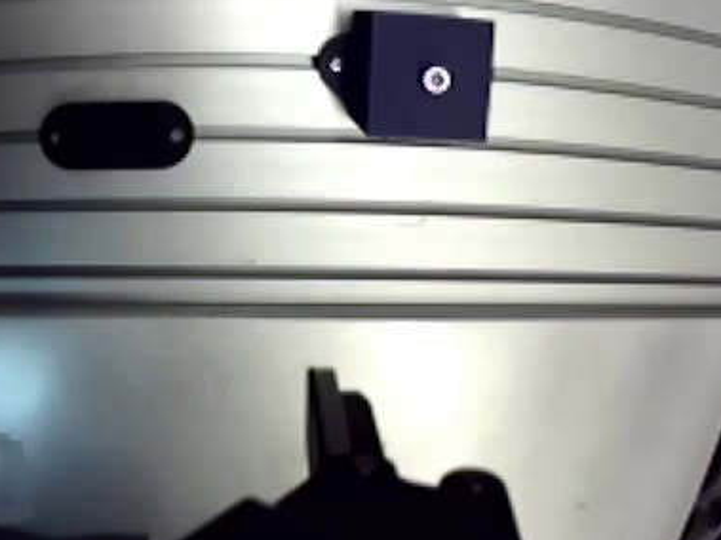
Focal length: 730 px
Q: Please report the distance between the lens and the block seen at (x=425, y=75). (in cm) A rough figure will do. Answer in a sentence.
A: The block seen at (x=425, y=75) sits about 41 cm away.
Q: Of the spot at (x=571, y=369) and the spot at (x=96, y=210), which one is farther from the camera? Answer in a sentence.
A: The farther one is the spot at (x=571, y=369).
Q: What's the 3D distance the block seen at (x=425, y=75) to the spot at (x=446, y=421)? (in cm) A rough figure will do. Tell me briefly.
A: approx 29 cm
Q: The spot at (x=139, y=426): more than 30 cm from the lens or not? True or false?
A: True
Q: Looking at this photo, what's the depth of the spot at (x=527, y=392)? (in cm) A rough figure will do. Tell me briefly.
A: Roughly 58 cm from the viewpoint.
